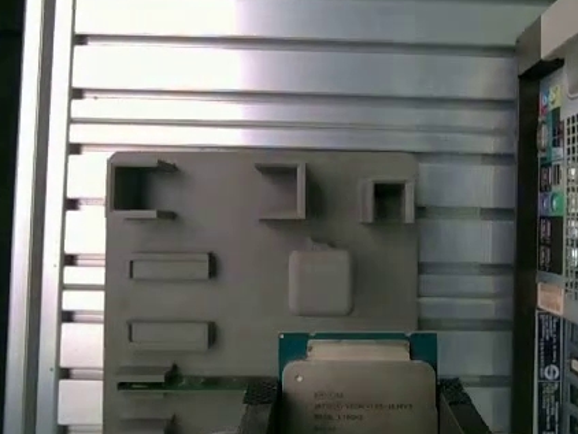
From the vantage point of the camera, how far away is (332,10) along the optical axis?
0.39 meters

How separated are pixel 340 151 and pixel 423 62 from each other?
0.09 m

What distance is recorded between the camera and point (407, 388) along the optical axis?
0.490ft

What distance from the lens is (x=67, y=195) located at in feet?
1.31

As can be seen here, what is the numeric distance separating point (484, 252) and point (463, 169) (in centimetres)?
6.2

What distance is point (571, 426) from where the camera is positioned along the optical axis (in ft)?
1.16

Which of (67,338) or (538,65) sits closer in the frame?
(538,65)

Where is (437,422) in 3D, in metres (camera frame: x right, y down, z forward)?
(0.041, 0.056, 0.148)

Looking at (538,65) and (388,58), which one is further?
(388,58)

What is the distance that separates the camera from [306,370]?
153 millimetres

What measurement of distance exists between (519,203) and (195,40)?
0.26 meters

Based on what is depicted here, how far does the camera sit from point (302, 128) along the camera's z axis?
1.280ft

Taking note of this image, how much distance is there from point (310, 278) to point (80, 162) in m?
0.23

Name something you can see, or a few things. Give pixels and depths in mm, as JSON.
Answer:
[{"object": "cpu", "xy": [348, 411], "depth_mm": 151}, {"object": "grey fixture tray", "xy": [233, 241], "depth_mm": 386}]

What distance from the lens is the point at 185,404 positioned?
1.270ft

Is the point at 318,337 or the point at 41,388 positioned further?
the point at 41,388

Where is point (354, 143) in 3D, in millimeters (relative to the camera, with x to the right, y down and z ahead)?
(47, -53, 388)

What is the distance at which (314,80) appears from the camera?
389 mm
